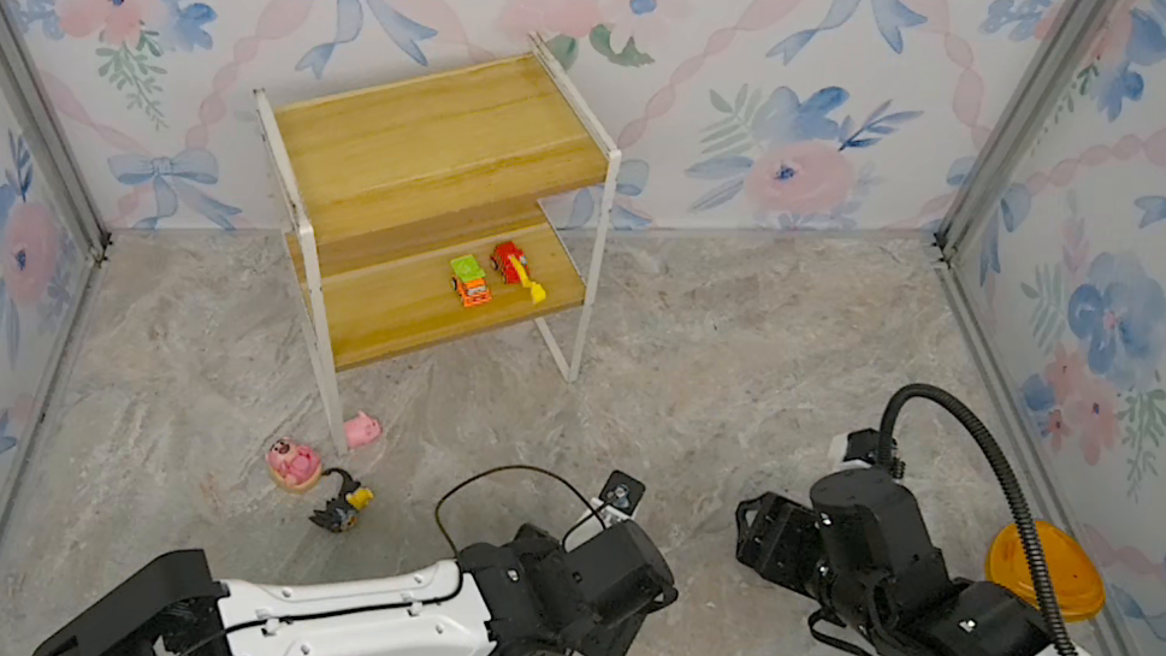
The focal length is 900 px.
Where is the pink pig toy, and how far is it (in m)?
(361, 430), 1.015 m
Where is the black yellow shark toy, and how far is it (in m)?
(345, 506), 0.946 m
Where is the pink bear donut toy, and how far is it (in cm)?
(293, 466), 97.7 cm
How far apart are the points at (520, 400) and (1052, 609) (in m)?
0.612
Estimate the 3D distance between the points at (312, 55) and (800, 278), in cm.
68.9
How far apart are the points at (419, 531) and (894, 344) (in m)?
0.638
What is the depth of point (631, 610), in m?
0.646
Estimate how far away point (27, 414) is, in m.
1.111
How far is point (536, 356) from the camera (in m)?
1.108
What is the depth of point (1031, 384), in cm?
111.4
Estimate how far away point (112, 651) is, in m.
0.461
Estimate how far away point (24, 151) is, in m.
1.101
